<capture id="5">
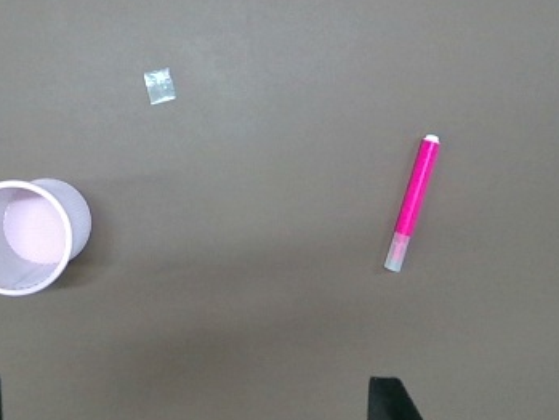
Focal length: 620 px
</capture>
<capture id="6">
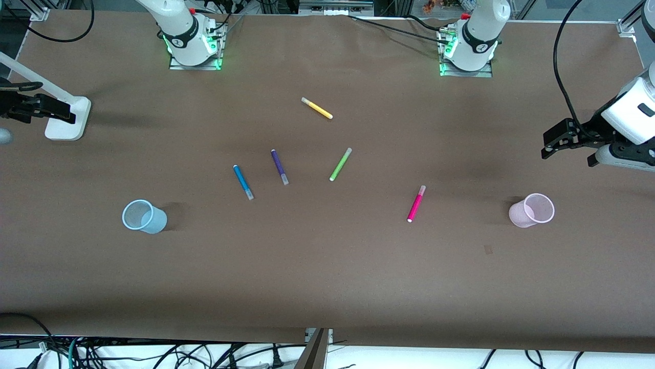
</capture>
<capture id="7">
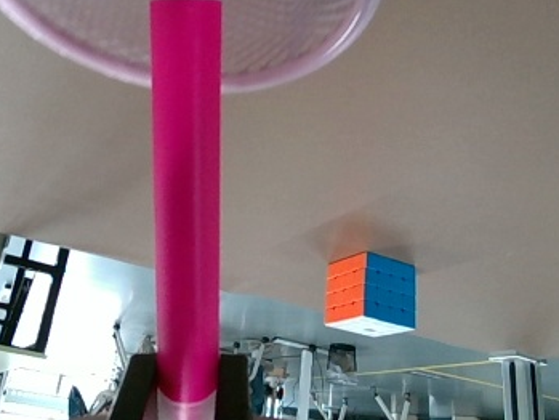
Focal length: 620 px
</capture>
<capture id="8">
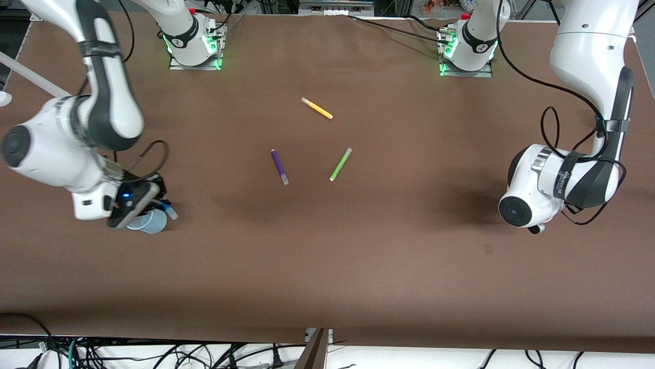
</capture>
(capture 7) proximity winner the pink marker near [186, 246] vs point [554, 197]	the pink marker near [186, 246]
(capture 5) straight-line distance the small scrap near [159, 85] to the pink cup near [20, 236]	0.185 m
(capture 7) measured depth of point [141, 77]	0.153 m
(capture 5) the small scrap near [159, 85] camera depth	0.555 m
